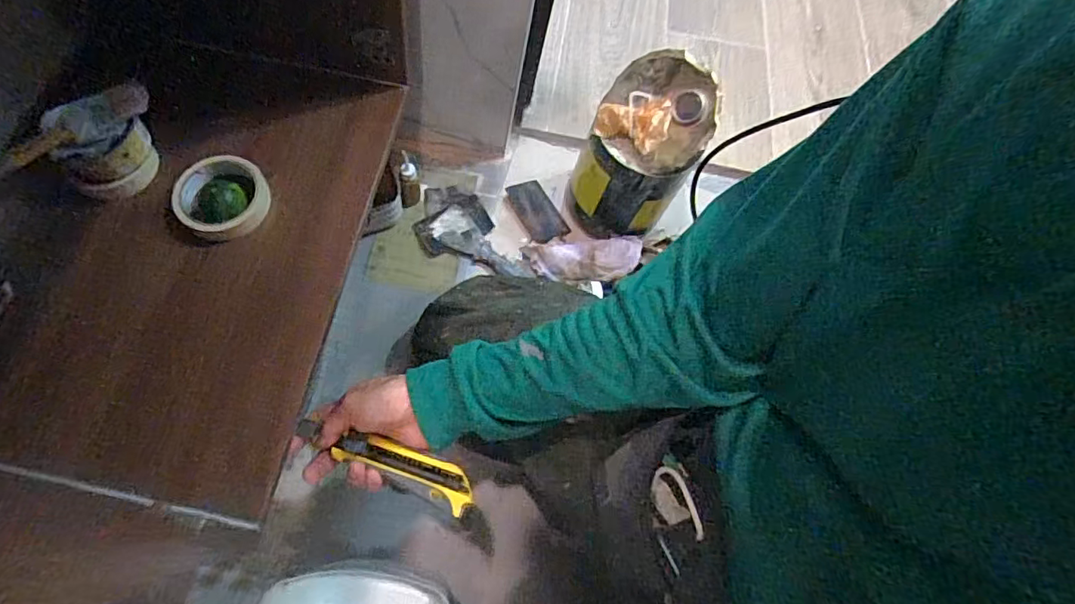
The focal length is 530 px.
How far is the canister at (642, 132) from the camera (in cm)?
76.7
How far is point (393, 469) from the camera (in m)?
0.46
